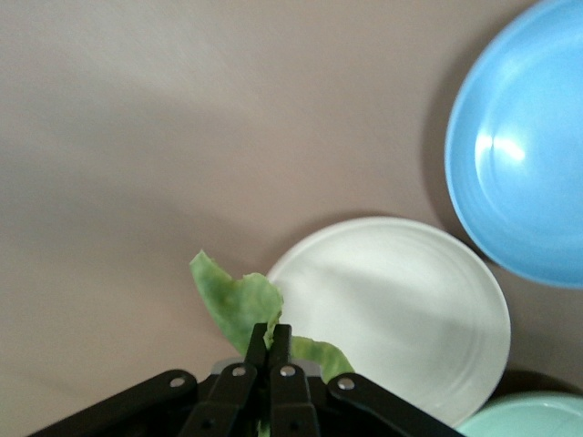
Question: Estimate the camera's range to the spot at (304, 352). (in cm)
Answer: About 15.7 centimeters.

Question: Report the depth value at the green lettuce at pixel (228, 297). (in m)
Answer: The green lettuce at pixel (228, 297) sits about 0.157 meters away.

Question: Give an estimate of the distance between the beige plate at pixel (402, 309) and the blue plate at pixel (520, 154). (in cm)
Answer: Best guess: 14.6 centimeters.

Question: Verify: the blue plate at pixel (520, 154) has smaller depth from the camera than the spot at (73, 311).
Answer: yes

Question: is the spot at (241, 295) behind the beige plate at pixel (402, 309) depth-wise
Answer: no

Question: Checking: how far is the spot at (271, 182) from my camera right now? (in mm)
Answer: Roughly 280 millimeters.

